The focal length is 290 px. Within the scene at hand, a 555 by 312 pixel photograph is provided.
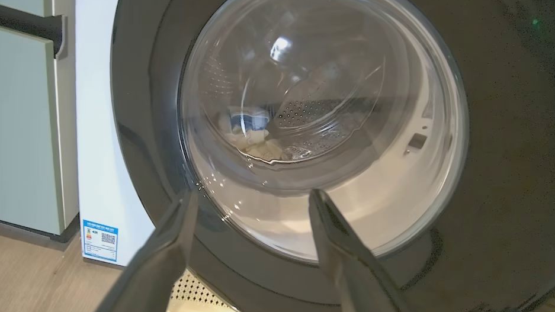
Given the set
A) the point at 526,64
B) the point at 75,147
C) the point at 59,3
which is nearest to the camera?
the point at 526,64

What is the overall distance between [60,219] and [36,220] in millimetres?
48

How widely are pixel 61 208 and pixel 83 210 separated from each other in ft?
0.149

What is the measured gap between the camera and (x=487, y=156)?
8.29 inches

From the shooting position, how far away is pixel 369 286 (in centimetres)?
6.6

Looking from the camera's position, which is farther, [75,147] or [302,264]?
[75,147]

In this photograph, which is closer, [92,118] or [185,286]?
[92,118]

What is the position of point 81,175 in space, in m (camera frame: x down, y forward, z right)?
(0.033, 0.449, -0.323)

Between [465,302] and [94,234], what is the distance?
57.9 cm

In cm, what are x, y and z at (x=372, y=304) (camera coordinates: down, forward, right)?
(3.2, 6.3, 2.0)

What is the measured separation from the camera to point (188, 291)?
57.1cm

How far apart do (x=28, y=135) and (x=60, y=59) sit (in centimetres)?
14.5

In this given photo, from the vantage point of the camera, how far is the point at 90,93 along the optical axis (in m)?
0.379

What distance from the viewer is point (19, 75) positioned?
0.352 m

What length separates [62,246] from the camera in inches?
23.67

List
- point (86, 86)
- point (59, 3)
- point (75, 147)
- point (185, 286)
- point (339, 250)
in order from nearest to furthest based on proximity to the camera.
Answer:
point (339, 250)
point (59, 3)
point (86, 86)
point (75, 147)
point (185, 286)

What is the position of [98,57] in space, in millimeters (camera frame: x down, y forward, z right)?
(-128, 355, -233)

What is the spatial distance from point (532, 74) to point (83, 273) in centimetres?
74.6

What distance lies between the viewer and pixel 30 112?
38.3 cm

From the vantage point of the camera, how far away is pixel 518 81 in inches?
7.41

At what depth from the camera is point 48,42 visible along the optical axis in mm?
335

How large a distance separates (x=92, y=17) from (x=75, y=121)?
0.165 meters

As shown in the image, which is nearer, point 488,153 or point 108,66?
point 488,153
